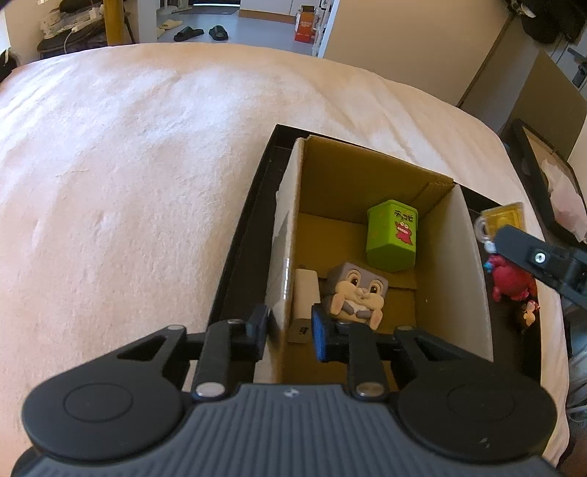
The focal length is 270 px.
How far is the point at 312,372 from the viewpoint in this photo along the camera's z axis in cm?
19.4

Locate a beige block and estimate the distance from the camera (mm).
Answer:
(306,293), 189 mm

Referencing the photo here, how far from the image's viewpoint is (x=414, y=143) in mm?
403

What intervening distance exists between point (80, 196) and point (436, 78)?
1709mm

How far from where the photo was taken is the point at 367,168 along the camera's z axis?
0.210 m

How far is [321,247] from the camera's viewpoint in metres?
0.249

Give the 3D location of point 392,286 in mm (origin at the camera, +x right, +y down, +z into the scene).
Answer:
(94, 38, 240)

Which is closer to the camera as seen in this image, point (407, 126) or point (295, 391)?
point (295, 391)

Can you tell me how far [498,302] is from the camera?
0.270 metres

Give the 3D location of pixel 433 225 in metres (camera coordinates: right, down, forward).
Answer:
(0.134, -0.018, 0.231)

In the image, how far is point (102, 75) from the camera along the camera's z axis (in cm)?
38.2

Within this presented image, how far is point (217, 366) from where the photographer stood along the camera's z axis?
7.0cm

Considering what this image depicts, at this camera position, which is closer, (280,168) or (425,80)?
(280,168)

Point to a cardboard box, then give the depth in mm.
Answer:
[473, 264], 172 mm

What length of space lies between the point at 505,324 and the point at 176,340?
36.4cm

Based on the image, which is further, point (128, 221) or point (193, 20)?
point (193, 20)

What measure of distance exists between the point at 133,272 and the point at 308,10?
6.863 feet

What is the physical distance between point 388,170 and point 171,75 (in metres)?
0.429

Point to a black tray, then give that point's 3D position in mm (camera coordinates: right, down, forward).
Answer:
(238, 235), at (-44, -8, 229)

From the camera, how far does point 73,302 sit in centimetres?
18.7

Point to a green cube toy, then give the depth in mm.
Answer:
(392, 235), 216 mm

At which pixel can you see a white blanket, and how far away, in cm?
[128,183], 25.8 cm
